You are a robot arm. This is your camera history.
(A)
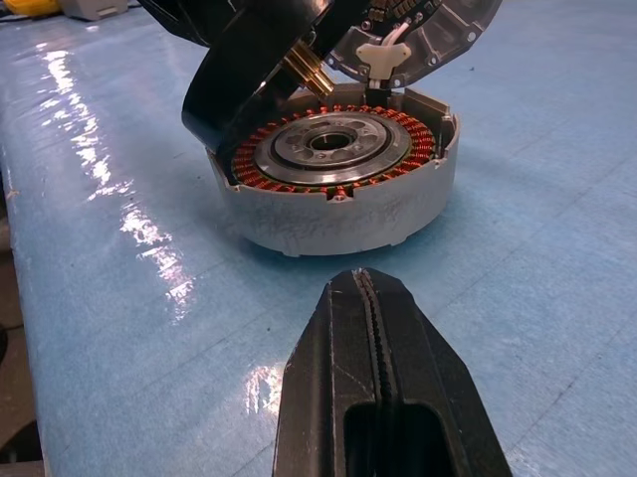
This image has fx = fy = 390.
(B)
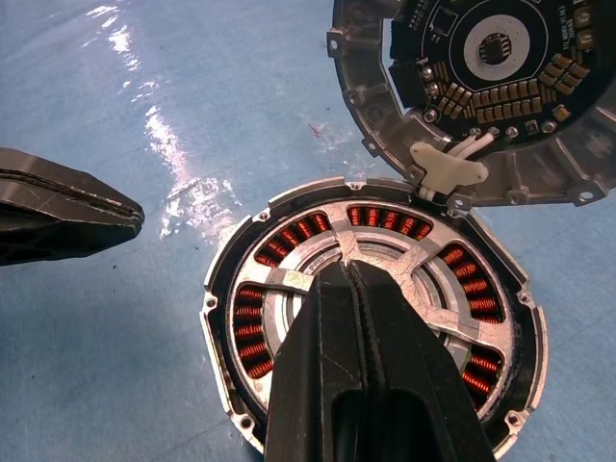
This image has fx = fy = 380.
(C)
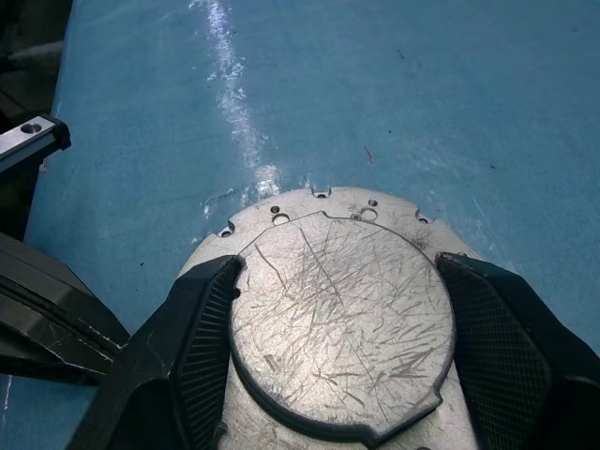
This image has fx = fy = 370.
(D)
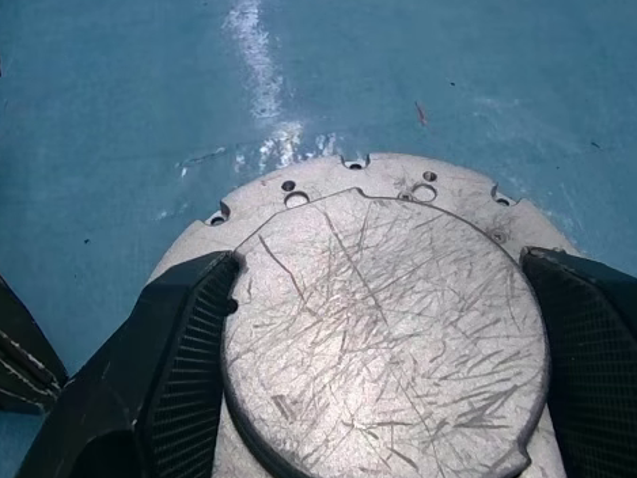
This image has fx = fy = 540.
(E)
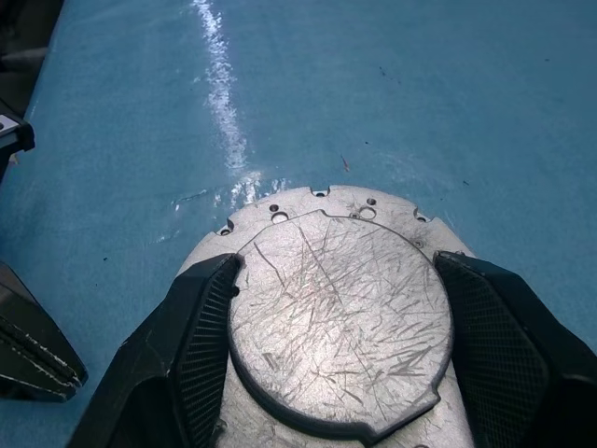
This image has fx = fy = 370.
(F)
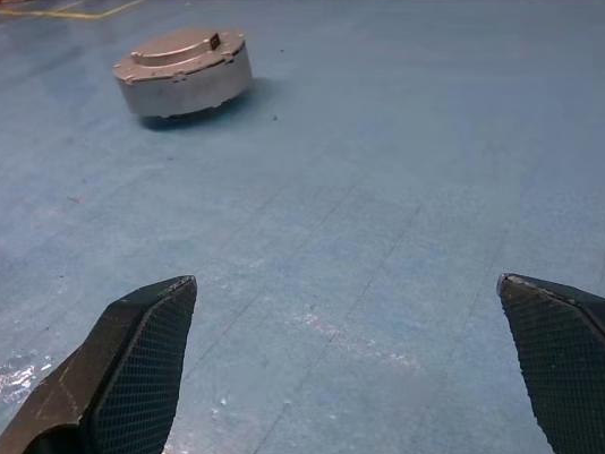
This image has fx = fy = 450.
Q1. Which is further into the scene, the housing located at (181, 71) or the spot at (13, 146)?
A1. the spot at (13, 146)

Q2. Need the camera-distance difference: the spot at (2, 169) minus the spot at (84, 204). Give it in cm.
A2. about 6.1 centimetres

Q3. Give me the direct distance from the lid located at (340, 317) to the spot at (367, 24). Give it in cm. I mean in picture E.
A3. about 24.8 centimetres

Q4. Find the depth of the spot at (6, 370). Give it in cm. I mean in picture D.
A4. about 11.9 centimetres

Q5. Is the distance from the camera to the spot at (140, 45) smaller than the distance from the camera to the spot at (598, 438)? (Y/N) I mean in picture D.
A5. N

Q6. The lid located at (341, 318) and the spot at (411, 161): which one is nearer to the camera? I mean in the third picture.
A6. the lid located at (341, 318)

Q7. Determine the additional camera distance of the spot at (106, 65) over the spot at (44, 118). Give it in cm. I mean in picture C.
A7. about 8.9 centimetres

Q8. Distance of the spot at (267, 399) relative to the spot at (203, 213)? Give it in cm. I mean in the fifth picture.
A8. about 10.9 centimetres

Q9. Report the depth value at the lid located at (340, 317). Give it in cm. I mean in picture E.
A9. about 8.7 centimetres

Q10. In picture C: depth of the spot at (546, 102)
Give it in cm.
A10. about 20.5 centimetres

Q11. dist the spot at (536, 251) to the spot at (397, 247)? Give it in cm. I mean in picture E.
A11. about 8.9 centimetres

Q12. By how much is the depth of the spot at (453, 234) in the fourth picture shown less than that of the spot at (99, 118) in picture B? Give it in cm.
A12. 13.4 centimetres

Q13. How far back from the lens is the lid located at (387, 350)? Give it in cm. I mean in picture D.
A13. about 8.7 centimetres

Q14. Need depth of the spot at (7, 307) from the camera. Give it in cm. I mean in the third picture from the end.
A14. about 12.1 centimetres

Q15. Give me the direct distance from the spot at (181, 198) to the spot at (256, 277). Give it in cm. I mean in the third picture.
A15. about 10.0 centimetres

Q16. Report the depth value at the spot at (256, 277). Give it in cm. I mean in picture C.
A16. about 9.5 centimetres

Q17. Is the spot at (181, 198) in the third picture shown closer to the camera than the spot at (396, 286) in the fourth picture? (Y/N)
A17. N

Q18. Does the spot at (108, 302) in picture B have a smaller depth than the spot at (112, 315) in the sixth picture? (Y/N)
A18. N

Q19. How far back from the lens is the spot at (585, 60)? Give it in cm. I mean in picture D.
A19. about 20.2 centimetres

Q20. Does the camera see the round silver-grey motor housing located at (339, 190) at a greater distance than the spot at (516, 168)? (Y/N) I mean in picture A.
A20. N

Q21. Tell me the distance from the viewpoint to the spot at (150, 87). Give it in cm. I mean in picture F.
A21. about 32.5 centimetres

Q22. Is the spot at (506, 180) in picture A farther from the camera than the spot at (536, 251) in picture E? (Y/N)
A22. Y

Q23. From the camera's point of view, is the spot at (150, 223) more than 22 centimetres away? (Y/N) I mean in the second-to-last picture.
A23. N

